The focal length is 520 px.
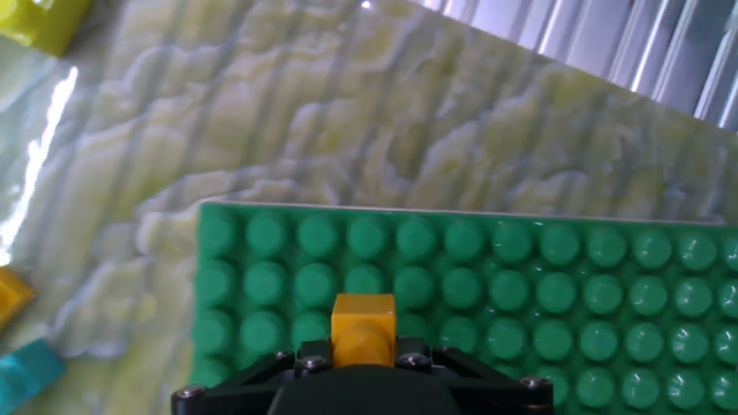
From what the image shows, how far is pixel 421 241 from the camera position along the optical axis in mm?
312

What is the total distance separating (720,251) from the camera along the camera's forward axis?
0.335 m

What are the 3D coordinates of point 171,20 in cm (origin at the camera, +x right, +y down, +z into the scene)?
(-14.1, -12.8, 36.8)

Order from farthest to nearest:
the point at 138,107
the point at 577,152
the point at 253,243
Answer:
the point at 577,152 → the point at 138,107 → the point at 253,243

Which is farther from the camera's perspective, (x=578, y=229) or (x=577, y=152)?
(x=577, y=152)

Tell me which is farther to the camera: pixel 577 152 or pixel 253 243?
pixel 577 152

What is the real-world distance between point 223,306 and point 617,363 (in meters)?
0.247

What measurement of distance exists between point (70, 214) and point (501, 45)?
1.090 feet

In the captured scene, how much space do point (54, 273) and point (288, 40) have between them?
0.768 feet

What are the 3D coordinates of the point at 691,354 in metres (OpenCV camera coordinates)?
(0.200, 0.095, 0.327)

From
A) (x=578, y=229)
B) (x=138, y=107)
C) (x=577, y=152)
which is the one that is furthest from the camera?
(x=577, y=152)

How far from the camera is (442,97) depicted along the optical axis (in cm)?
38.4

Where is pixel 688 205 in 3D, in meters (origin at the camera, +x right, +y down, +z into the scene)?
(0.243, 0.002, 0.401)

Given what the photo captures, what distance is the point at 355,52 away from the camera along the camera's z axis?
1.239 ft

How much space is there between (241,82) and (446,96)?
0.149 metres

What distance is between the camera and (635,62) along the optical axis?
0.396m

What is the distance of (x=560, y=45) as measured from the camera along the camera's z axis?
39.1 cm

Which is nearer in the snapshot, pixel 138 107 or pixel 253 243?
pixel 253 243

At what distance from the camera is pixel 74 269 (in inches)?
14.58

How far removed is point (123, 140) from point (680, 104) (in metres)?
0.413

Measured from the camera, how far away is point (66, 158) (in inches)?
14.44

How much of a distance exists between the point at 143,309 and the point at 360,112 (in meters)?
0.211

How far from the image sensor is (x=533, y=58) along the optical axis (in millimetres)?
388
